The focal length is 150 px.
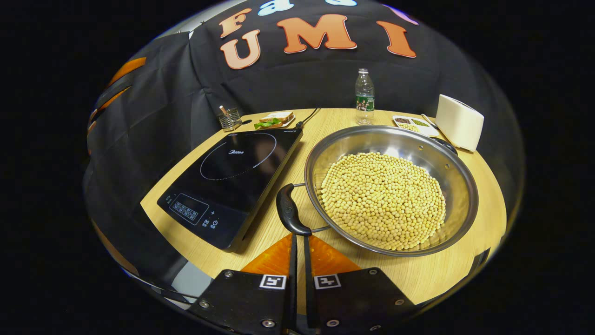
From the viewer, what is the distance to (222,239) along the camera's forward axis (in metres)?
0.157

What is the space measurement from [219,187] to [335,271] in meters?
0.233

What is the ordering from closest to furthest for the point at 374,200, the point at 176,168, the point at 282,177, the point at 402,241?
the point at 402,241, the point at 374,200, the point at 282,177, the point at 176,168

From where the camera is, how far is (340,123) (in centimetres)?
47.6

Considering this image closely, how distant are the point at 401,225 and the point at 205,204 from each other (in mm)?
309

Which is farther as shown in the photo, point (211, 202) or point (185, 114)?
point (185, 114)

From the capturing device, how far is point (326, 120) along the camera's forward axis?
0.514 m

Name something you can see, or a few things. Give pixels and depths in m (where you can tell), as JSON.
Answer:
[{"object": "table", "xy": [446, 274]}, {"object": "induction cooktop", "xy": [232, 177], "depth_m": 0.254}]

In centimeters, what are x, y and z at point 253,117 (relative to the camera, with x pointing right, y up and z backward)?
(-22.8, 30.7, -68.3)

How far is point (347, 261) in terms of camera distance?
88 millimetres

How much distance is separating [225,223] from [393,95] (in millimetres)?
836

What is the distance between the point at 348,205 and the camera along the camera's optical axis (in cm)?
21.2

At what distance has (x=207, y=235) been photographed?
0.533ft

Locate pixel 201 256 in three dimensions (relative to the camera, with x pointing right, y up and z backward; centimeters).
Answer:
(-16.7, -16.6, -17.3)

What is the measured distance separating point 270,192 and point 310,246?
0.172 metres

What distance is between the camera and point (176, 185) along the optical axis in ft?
0.851

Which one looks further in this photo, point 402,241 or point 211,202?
point 211,202

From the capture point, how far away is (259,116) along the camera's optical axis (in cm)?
68.1
